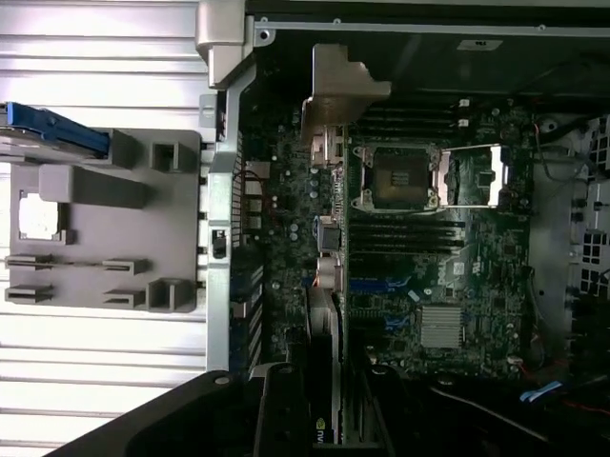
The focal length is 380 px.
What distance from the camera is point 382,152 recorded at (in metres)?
0.40

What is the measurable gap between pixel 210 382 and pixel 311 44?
25.8 cm

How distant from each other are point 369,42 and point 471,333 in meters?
0.31

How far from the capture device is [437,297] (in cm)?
40.6

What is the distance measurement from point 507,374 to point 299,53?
39.0 centimetres

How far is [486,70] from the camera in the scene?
0.34m

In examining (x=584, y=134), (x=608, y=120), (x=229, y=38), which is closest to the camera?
(x=229, y=38)

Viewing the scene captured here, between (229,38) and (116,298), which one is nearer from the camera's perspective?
(229,38)

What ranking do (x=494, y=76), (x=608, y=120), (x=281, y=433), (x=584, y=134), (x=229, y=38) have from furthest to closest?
(x=584, y=134), (x=608, y=120), (x=494, y=76), (x=229, y=38), (x=281, y=433)

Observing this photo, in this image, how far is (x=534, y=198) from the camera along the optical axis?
0.40 m

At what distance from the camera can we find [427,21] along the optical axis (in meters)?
0.25

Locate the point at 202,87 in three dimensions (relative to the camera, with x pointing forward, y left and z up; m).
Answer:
(0.425, 0.116, 0.166)

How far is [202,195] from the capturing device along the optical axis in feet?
1.42

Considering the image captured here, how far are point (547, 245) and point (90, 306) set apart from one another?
525 millimetres

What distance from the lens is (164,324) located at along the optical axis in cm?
43.8

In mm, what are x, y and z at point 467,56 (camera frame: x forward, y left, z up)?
(312, -137, 149)

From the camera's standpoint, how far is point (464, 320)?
1.334 feet

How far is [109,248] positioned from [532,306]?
1.567ft

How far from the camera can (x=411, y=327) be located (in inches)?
16.07

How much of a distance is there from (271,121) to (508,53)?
0.23 m

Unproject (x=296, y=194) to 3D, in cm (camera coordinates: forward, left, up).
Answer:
(40.6, 0.8, 4.2)

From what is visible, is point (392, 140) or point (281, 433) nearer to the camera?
point (281, 433)
